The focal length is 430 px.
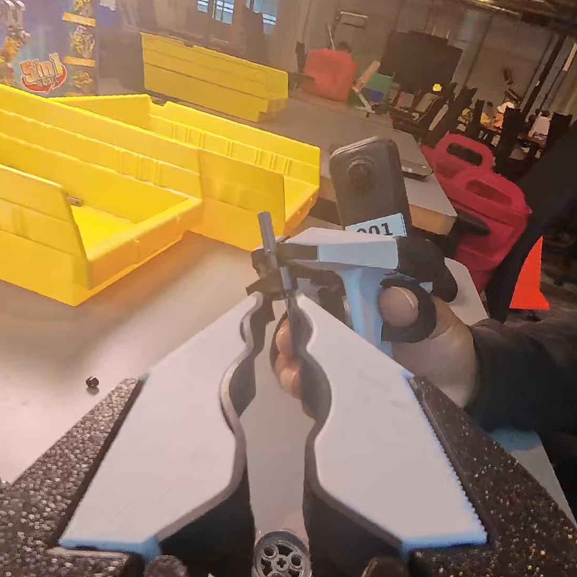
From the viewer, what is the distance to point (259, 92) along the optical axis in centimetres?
95.8

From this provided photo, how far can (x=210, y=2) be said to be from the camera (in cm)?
412.6

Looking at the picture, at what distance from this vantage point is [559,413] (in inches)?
12.34

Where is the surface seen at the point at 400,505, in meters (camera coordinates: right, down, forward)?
(0.018, 0.036, 0.065)

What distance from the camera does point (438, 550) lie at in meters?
0.06

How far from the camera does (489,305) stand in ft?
3.64

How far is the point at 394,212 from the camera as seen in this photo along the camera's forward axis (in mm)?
287

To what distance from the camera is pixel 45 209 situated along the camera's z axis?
302 millimetres

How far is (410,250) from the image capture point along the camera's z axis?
0.20 m

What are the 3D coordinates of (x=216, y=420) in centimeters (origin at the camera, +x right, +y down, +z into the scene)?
(-1.4, 2.7, 8.2)

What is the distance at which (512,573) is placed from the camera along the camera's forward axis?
55 mm
